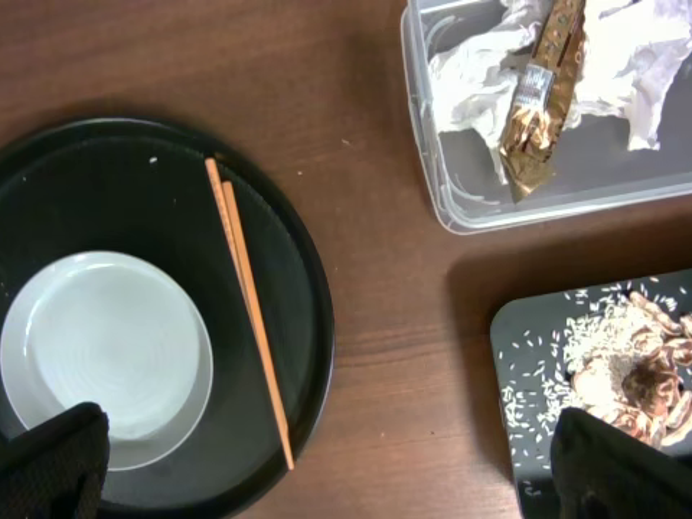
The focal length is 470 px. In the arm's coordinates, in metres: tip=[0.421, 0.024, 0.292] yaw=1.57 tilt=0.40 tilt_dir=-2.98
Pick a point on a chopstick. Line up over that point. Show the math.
Chopstick: pixel (224, 195)
Where the gripper would land: (353, 288)
Error right in the image ≈ -0.107 m
Error up in the image ≈ 0.077 m
Image right, in the arm's axes = (cos(yaw), sin(yaw)) = (cos(1.57), sin(1.57)) = (0.001, 1.000)
Image up, in the arm's axes = (-sin(yaw), cos(yaw)) = (-1.000, 0.001)
Move = error right × image right + error up × image up = -0.107 × (0.001, 1.000) + 0.077 × (-1.000, 0.001) = (-0.077, -0.107) m
Target = tip + move = (0.421, 0.024) + (-0.077, -0.107) = (0.344, -0.083) m
Distance to move = √((-0.077)² + (-0.107)²) = 0.132 m
Already lined up (within 0.02 m)? 0.132 ≥ 0.02, so no
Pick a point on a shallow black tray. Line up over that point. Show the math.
Shallow black tray: pixel (95, 186)
Where the gripper would land: (353, 288)
Error right in the image ≈ -0.222 m
Error up in the image ≈ 0.085 m
Image right, in the arm's axes = (cos(yaw), sin(yaw)) = (cos(1.57), sin(1.57)) = (0.001, 1.000)
Image up, in the arm's axes = (-sin(yaw), cos(yaw)) = (-1.000, 0.001)
Move = error right × image right + error up × image up = -0.222 × (0.001, 1.000) + 0.085 × (-1.000, 0.001) = (-0.085, -0.222) m
Target = tip + move = (0.421, 0.024) + (-0.085, -0.222) = (0.336, -0.198) m
Distance to move = √((-0.085)² + (-0.222)²) = 0.238 m
Already lined up (within 0.02 m)? 0.238 ≥ 0.02, so no
